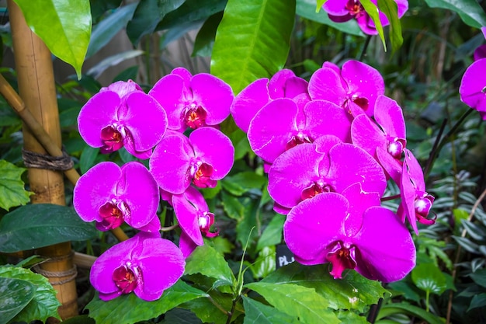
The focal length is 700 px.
depth of the brown twine on bamboo at (x=47, y=161) ... 735 millimetres
true distance the point at (x=348, y=120) to the point at (x=246, y=36) ... 148 millimetres
deeper of the point at (x=246, y=36) and the orchid flower center at (x=341, y=259) ... The point at (x=246, y=36)
estimated 3D distance, the brown twine on bamboo at (x=47, y=161) to the green leaf at (x=332, y=287) ... 321 millimetres
the green leaf at (x=332, y=287) range from camera ... 641 millimetres
point-to-point distance the orchid flower center at (x=341, y=259)–the point at (x=350, y=200) ... 51 millimetres
farther from camera (the point at (x=53, y=165) vs the point at (x=350, y=200)) ... The point at (x=53, y=165)
the point at (x=348, y=120) depth estimate ... 630 millimetres
